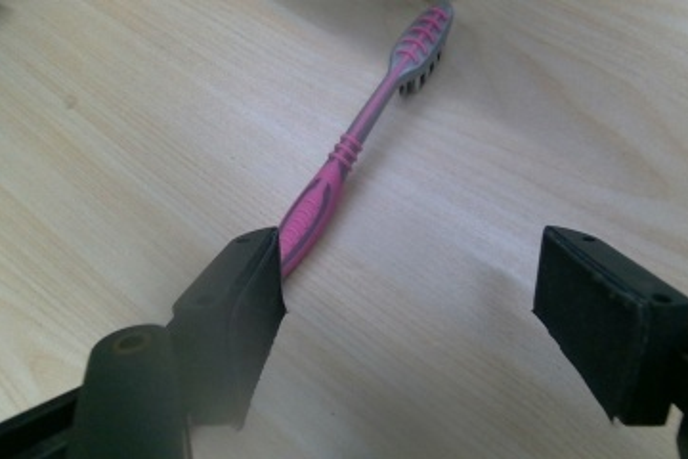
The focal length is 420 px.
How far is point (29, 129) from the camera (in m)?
0.169
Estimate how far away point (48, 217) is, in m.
0.159
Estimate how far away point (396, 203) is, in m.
0.144
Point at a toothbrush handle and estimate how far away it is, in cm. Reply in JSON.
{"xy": [312, 211], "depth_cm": 13.3}
